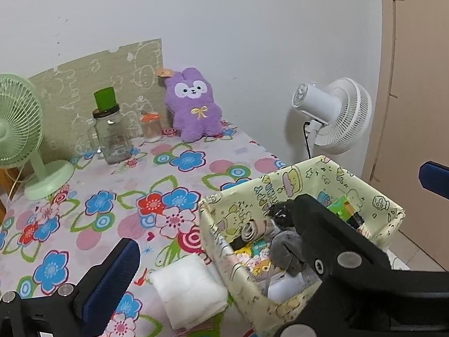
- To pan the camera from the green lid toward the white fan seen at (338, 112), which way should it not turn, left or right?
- left
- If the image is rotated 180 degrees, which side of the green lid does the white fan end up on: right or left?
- left
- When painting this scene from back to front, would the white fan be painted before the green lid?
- yes
